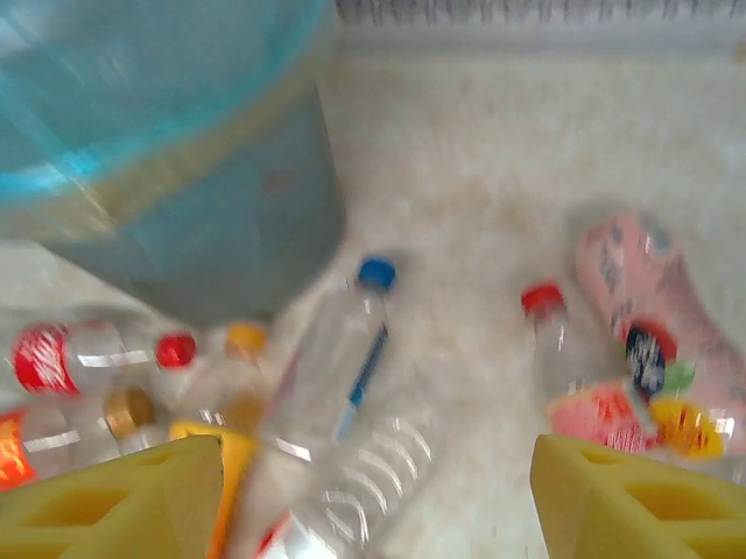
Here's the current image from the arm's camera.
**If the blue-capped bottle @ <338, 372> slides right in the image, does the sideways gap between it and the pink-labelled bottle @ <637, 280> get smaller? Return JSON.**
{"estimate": "yes"}

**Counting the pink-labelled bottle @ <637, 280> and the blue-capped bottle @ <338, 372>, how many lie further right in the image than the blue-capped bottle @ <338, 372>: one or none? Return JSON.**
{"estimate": "one"}

